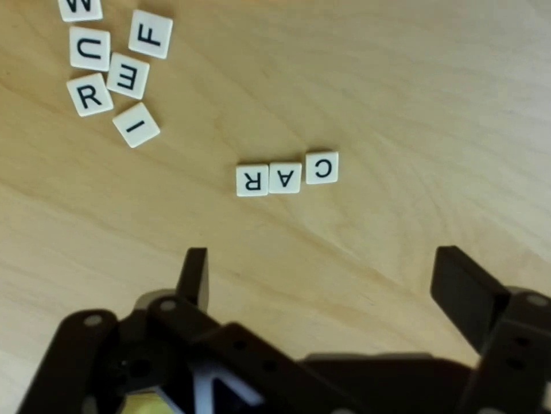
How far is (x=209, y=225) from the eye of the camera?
25.8cm

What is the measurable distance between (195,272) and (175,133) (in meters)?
0.118

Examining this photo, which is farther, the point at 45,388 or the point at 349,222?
the point at 349,222

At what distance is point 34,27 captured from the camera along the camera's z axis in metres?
0.197

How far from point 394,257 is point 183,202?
14.5 centimetres

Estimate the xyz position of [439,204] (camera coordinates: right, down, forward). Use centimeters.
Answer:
(10.3, -0.1, 27.5)

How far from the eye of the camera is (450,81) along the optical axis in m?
0.240

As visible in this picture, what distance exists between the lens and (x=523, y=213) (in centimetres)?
28.6

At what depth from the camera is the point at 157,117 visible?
0.736 feet

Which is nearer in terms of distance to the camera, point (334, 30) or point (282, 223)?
point (334, 30)

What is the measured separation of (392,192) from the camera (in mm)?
266

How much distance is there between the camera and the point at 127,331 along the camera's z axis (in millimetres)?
109

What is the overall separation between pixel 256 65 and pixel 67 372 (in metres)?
0.176

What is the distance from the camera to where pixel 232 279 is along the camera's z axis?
278 millimetres

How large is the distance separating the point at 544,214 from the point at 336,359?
25.3 cm

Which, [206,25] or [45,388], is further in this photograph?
[206,25]

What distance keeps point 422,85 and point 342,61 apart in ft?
0.157

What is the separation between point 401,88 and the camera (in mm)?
238

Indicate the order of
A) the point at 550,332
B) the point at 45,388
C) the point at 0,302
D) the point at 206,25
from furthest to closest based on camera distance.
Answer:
1. the point at 0,302
2. the point at 206,25
3. the point at 550,332
4. the point at 45,388

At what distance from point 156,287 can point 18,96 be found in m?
0.139

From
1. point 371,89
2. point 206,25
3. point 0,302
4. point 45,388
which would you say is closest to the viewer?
point 45,388

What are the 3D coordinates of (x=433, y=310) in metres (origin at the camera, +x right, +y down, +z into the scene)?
(0.113, 0.075, 0.314)

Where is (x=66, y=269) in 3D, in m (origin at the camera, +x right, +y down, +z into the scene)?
(-0.132, 0.040, 0.258)
